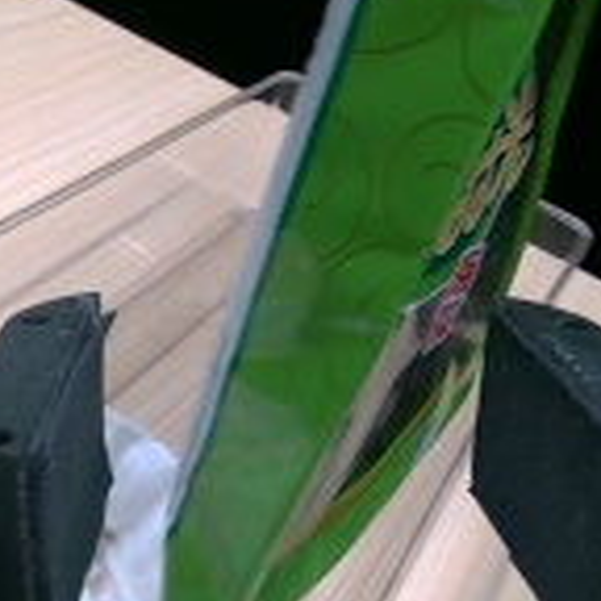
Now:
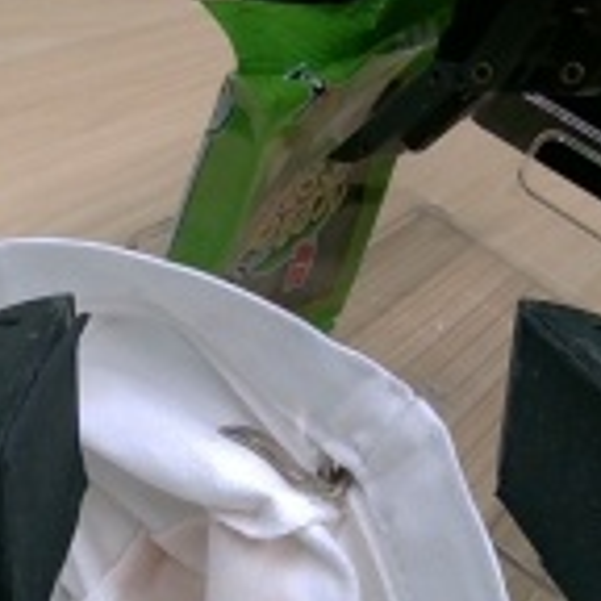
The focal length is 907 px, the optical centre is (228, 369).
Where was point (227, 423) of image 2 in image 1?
out of view
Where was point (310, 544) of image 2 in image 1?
out of view
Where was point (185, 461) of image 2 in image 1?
out of view
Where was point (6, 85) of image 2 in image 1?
out of view
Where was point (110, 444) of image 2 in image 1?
out of view
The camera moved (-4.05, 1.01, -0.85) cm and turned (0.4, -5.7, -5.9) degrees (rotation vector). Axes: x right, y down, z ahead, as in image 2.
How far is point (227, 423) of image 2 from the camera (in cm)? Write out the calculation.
Match in image 1: out of view, so can't triangulate
Depth by eye ≈ 22.3 cm
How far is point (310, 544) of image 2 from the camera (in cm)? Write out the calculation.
Match in image 1: out of view, so can't triangulate
Depth by eye ≈ 20.8 cm
